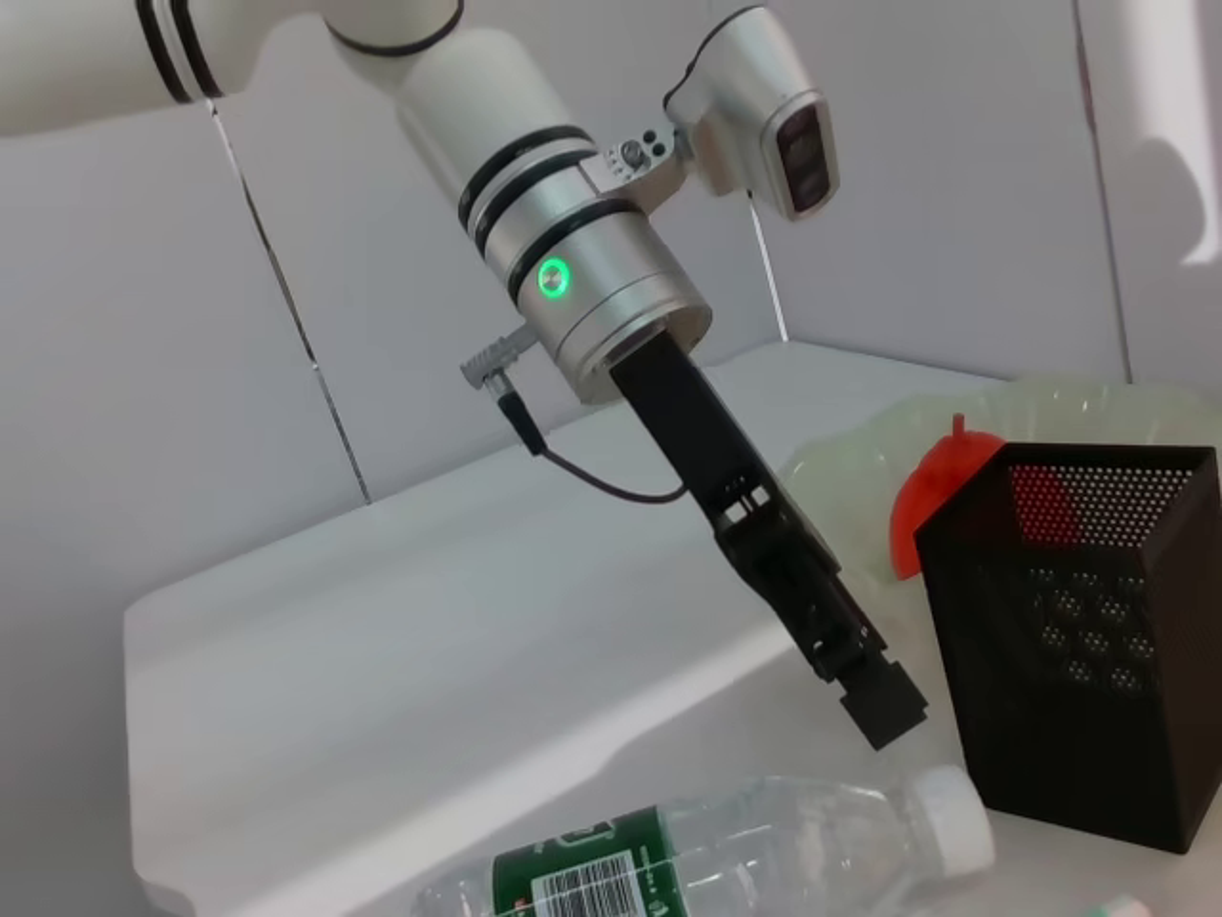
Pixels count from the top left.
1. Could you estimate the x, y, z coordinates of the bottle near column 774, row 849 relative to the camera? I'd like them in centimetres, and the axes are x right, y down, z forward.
(4.6, 11.8, 35.2)
